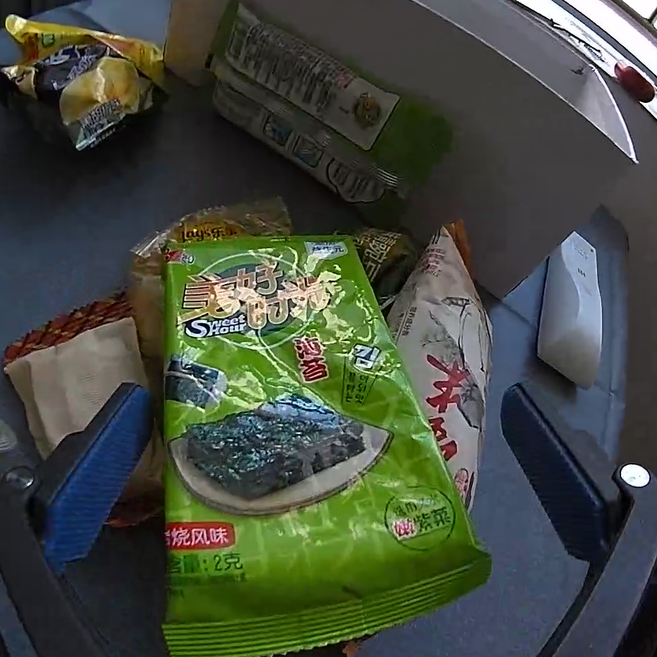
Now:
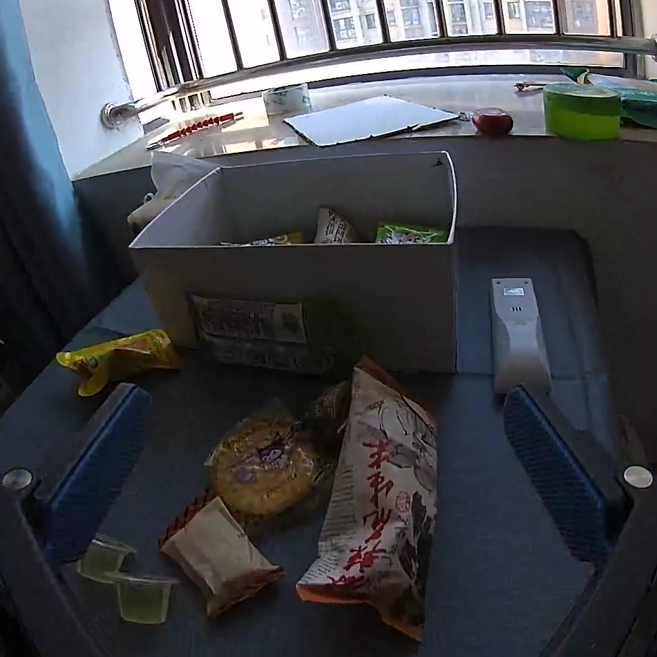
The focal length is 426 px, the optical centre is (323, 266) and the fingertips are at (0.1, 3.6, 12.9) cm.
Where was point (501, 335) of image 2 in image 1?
[564, 290]
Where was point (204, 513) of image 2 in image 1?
[99, 336]
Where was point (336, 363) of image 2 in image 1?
[381, 199]
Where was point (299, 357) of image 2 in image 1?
[339, 163]
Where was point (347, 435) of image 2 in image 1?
[397, 323]
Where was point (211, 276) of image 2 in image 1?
out of view
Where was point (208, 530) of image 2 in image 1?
[92, 366]
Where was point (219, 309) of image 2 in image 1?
[269, 39]
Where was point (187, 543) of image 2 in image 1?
[50, 374]
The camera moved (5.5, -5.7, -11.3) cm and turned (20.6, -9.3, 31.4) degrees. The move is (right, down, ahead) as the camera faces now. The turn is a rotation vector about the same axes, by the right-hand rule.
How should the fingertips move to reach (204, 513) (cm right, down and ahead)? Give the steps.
Same point in image 1: (99, 336)
Lens distortion: too large to triangulate
Estimated depth ~ 23.6 cm
Right of the camera ~ -7.7 cm
Down from the camera ~ 16.1 cm
From the fingertips = (right, down, depth) - fingertips = (-7.7, 16.1, 23.6) - (0.1, 3.6, 12.9) = (-7.8, 12.5, 10.7) cm
Would closing now pinch that exact spot? no
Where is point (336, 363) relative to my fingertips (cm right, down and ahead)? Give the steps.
Same point in image 1: (381, 199)
Lens distortion: small
Without the rotation = (381, 199) rotated by (-20.6, 9.3, -31.4) degrees = (447, 306)
Shift in x = 447 - 336 = 111 px
Pixels from centre = 447 - 323 = 124 px
Depth = (focal length * move right - pixels from centre * move ahead) / shift = (426 * 5.5 - 124 * (-11.3)) / 111 = (2343 - (-1401.2)) / 111 = 3744.2 / 111 = 33.7 cm
Right of the camera = (x - centre x) * depth / focal length = (336 - 323) * 33.7 / 426 = 1.0 cm
Down from the camera = (y - centre y) * depth / focal length = (363 - 266) * 33.7 / 426 = 7.7 cm
From the fingertips = (right, down, depth) - fingertips = (1.0, 7.7, 33.7) - (0.1, 3.6, 12.9) = (0.9, 4.1, 20.8) cm
Would closing now pinch that exact spot? no
